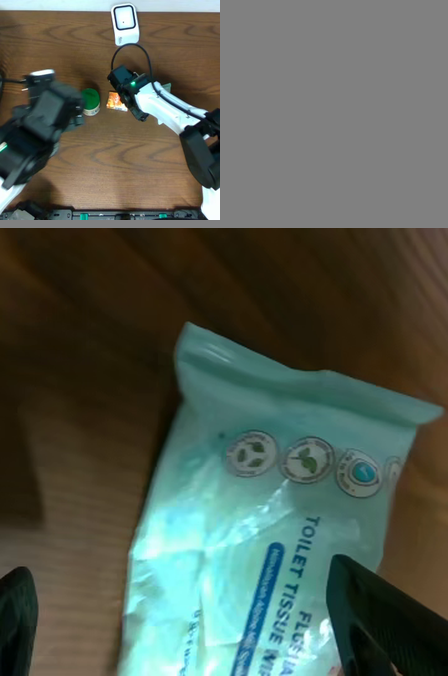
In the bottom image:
Where is the pale green toilet tissue pack at pixel x=276, y=539 left-right relative to the gripper fingers, and how far, in centimeters?
Estimate: 3 cm right.
Along the direction of approach, how far does the pale green toilet tissue pack at pixel x=276, y=539 lie ahead of the tips, in centimeters?
It's 3 cm.
